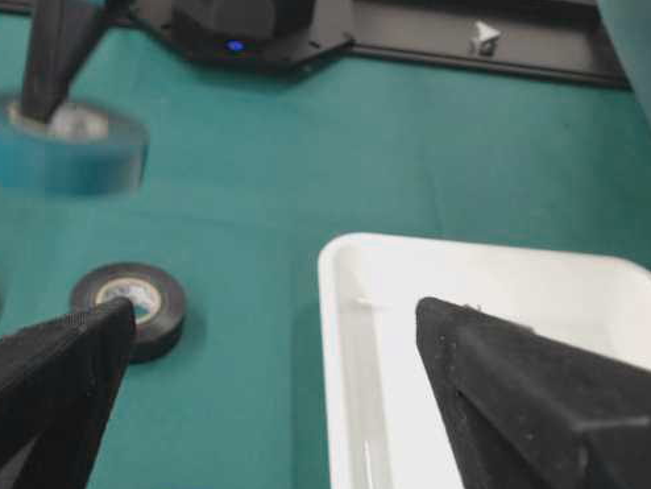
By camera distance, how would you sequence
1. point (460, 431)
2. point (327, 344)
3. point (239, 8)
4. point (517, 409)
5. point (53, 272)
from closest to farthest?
point (517, 409) < point (460, 431) < point (327, 344) < point (53, 272) < point (239, 8)

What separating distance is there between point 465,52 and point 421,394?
0.438m

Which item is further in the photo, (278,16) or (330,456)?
(278,16)

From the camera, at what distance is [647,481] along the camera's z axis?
0.259 feet

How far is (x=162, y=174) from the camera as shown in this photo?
0.603 metres

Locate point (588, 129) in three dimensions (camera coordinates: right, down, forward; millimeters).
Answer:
(228, -99, 755)

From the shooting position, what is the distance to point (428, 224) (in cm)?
61.1

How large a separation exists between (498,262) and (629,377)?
17.09 inches

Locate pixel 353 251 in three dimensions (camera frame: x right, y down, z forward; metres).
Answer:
(0.017, 0.004, 0.516)

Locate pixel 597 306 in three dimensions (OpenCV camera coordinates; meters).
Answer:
(0.174, 0.040, 0.551)

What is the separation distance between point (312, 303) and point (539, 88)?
1.255 feet

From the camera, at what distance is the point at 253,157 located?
2.094 ft

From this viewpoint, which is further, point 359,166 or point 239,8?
point 239,8

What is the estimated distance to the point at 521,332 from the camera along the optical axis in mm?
122

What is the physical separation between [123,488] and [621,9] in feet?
2.135

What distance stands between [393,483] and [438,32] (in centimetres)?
52.9

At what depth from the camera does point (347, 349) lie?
477mm

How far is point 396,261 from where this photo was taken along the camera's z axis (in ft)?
1.720

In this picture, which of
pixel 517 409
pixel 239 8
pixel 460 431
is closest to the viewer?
pixel 517 409

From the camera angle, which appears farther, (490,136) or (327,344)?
(490,136)

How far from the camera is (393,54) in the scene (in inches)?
30.99

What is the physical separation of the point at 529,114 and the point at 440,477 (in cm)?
40.9

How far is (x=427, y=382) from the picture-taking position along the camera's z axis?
0.492 meters
